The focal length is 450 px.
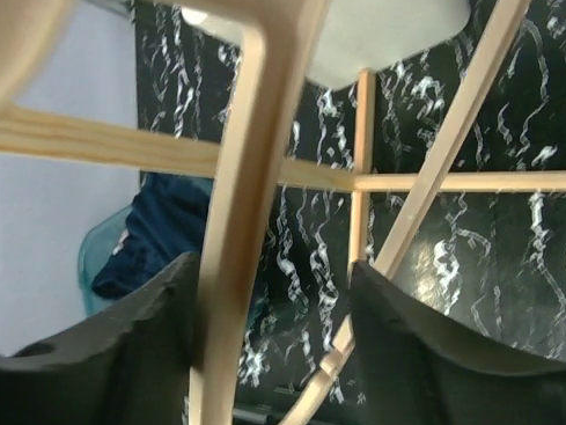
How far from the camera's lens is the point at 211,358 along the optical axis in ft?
0.415

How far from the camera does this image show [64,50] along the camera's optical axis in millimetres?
794

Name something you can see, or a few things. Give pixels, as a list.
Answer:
- teal basin (92, 264)

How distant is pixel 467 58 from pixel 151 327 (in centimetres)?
50.9

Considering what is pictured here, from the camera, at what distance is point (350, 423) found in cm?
58.2

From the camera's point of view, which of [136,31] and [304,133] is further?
[136,31]

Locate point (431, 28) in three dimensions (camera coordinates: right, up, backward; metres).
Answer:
(0.160, 0.198, -0.487)

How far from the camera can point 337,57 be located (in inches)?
19.92

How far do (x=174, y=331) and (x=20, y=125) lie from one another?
0.552ft

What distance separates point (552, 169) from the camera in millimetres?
455

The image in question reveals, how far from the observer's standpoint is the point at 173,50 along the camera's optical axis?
782 millimetres

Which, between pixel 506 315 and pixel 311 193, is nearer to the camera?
pixel 506 315

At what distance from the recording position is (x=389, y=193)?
1.818ft

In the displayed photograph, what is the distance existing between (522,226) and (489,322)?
10.9cm

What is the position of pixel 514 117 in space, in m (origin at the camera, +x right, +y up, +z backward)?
(0.243, 0.100, -0.476)

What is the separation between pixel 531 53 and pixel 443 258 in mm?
235

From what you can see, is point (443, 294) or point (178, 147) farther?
point (443, 294)

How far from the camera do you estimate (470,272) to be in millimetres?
499
